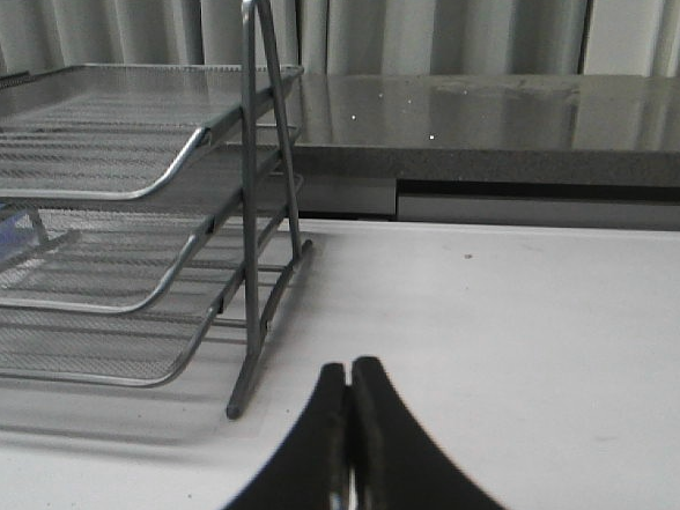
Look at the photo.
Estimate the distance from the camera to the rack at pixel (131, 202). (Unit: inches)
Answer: 12.7 inches
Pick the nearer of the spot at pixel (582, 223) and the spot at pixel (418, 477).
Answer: the spot at pixel (418, 477)
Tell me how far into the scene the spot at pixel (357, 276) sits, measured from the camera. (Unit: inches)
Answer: 22.7 inches
